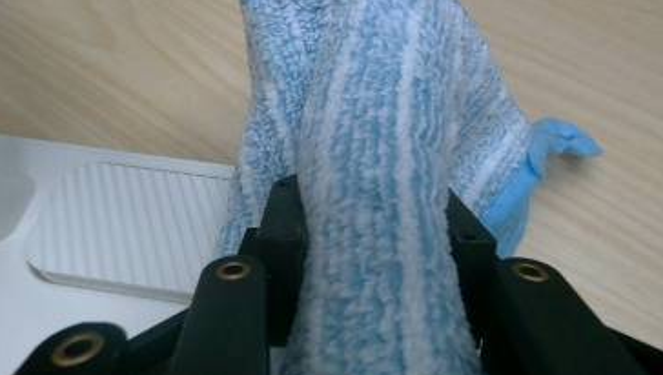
The distance between the lens and the spot at pixel (561,184) is 15.6 centimetres.
From the viewpoint of this photo, the spot at pixel (581,201) is 15.3 centimetres away.
Between the spot at pixel (478,253) and the spot at pixel (554,184), the one closer to the camera is the spot at pixel (478,253).
The image puts the spot at pixel (255,290) at a depth of 6.3 centimetres.
In this image, the depth of the spot at pixel (112,192) is roughly 12.9 centimetres.
Going straight from the spot at pixel (110,2) to the spot at pixel (561,184) covers 22.8 centimetres.
The spot at pixel (478,253) lies at a distance from the spot at pixel (554,184) of about 10.4 centimetres.
